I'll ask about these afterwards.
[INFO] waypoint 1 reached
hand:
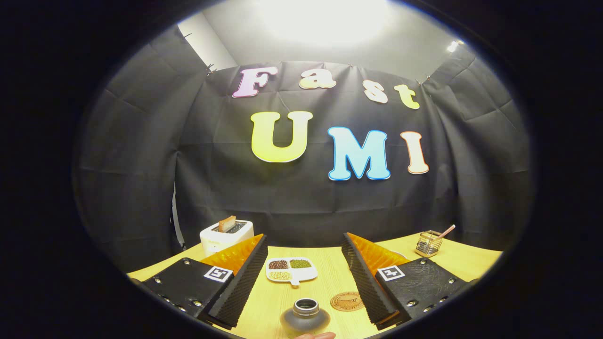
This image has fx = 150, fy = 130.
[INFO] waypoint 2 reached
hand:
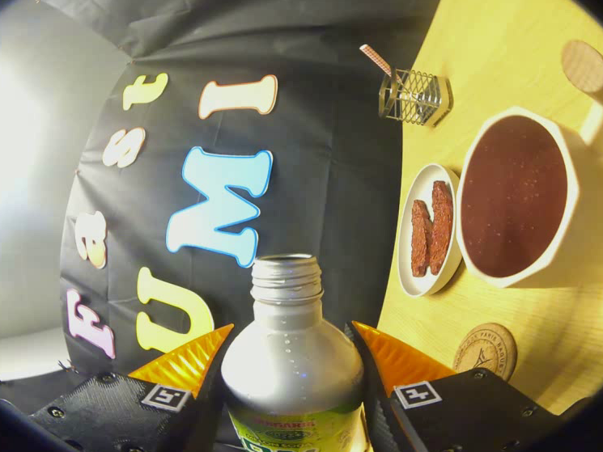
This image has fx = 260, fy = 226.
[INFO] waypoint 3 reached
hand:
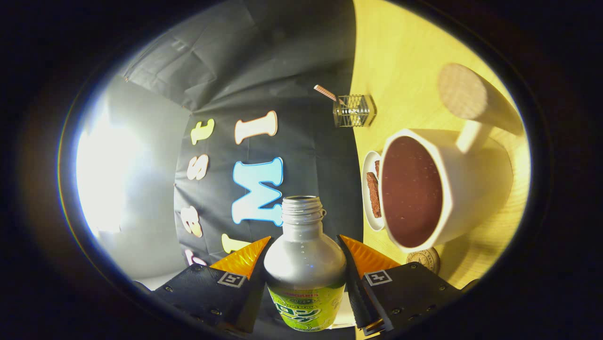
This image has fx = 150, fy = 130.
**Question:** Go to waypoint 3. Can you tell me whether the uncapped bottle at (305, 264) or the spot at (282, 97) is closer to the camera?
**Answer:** the uncapped bottle at (305, 264)

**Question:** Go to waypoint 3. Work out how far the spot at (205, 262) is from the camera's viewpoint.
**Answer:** approximately 69.5 centimeters

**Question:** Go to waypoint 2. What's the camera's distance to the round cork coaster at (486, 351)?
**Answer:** approximately 17.3 centimeters

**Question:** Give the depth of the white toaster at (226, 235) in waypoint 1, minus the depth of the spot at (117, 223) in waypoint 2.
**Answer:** -41.0 centimeters

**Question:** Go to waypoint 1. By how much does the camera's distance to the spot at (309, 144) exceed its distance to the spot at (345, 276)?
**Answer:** approximately 38.1 centimeters

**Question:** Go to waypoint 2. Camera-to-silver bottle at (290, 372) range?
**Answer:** approximately 8.3 centimeters

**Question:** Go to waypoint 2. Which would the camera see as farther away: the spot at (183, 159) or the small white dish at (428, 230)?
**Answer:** the spot at (183, 159)

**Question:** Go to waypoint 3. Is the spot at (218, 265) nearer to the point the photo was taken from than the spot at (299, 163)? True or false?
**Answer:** true

